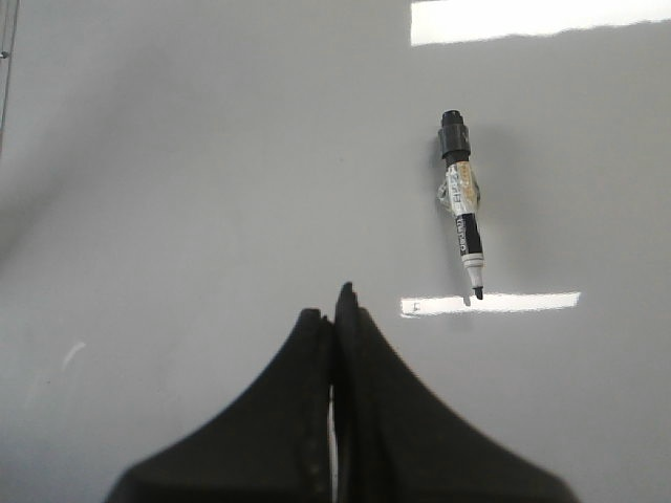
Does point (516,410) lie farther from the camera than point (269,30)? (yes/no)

no

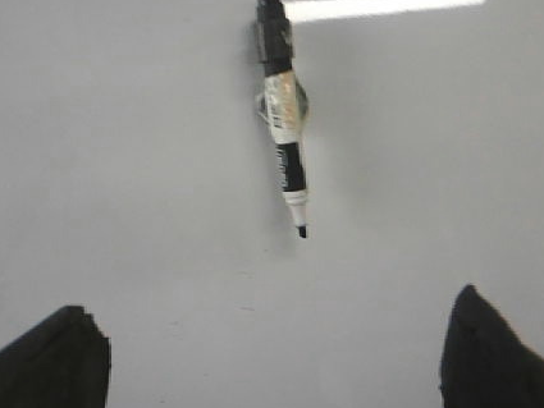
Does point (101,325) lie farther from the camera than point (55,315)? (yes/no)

yes

